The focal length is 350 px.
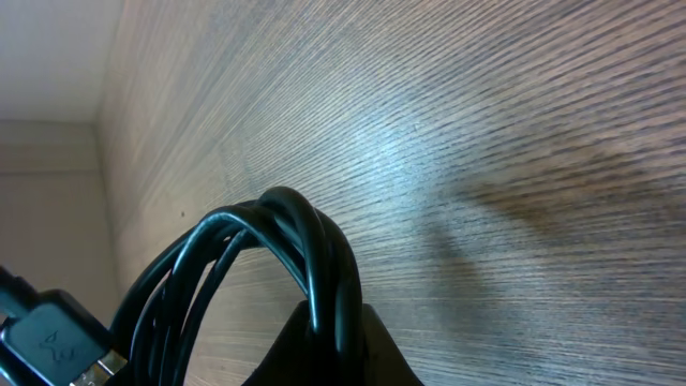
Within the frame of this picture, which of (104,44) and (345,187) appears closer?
(345,187)

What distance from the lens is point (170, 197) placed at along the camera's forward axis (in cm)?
40.3

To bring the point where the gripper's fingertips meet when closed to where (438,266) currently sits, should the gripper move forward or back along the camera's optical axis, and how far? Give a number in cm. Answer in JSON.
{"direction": "forward", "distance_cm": 5.2}

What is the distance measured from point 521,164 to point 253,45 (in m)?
0.191

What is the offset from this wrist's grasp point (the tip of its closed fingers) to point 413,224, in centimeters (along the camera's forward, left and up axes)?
(6.0, -3.3, 2.1)

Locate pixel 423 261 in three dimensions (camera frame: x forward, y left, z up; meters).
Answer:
(0.153, -0.037, -0.030)

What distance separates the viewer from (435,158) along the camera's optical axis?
143 mm

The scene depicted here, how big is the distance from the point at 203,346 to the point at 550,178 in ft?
1.255

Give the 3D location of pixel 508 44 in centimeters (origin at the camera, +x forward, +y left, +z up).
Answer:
(11.7, -5.8, 5.0)

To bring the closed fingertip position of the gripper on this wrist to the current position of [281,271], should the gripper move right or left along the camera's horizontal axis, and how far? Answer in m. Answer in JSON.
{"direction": "left", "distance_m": 0.040}

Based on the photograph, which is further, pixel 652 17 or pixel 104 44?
pixel 104 44

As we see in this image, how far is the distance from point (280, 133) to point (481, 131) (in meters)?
0.132

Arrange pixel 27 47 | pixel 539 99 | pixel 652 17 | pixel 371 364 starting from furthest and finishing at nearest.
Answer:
pixel 27 47
pixel 539 99
pixel 652 17
pixel 371 364

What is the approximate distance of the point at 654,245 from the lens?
9.5cm

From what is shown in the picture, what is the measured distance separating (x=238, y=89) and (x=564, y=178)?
220mm

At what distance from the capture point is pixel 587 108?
0.103 metres

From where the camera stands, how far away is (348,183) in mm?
182

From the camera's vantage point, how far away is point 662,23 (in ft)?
0.294

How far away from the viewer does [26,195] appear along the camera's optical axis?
26.28 inches

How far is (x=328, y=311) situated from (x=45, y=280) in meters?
0.819

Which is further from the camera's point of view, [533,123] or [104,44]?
[104,44]

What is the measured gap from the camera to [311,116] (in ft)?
0.651

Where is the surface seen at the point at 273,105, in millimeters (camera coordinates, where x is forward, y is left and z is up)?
(225, 43, 56)

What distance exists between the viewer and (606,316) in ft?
0.346

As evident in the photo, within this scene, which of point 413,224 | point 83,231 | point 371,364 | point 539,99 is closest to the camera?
point 371,364

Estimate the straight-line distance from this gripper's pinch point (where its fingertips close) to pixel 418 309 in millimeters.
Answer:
75
